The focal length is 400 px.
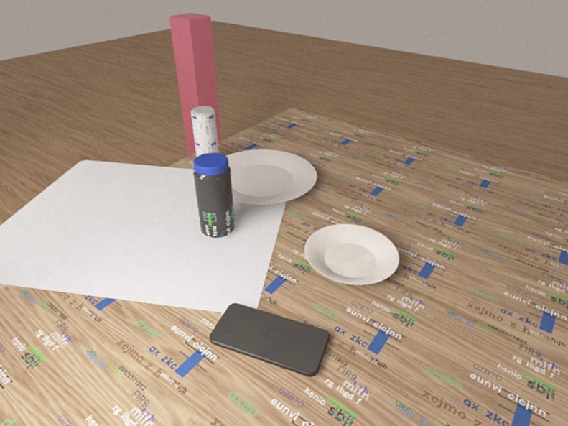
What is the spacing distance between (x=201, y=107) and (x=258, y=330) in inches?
22.07

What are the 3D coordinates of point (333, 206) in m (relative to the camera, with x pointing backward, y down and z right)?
(-0.829, -0.013, 0.102)

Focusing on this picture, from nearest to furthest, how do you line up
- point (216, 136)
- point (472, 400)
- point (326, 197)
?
1. point (472, 400)
2. point (326, 197)
3. point (216, 136)

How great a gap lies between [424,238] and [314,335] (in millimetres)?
315

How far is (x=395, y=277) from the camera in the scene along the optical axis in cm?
65.9

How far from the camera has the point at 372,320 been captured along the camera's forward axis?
58.5 cm

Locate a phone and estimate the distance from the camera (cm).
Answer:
(271,339), 54.5 cm

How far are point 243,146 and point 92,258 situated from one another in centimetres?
50.1

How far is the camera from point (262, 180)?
2.962 feet

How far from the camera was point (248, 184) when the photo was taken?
34.91 inches

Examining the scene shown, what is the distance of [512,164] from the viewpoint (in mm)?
2448

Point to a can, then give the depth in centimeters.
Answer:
[205,130], 90.5 centimeters

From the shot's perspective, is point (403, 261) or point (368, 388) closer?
point (368, 388)

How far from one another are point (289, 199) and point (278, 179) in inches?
4.14

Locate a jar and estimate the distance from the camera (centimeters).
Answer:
[214,194], 67.8 centimeters

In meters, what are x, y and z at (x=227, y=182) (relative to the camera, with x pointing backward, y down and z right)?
(-0.684, -0.051, -0.095)

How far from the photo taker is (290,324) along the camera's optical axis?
0.57 meters

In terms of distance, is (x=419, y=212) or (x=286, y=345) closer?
(x=286, y=345)

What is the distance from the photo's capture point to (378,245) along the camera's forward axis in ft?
2.33

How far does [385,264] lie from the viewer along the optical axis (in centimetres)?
66.7

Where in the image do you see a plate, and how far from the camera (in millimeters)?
(269,176), 919 millimeters
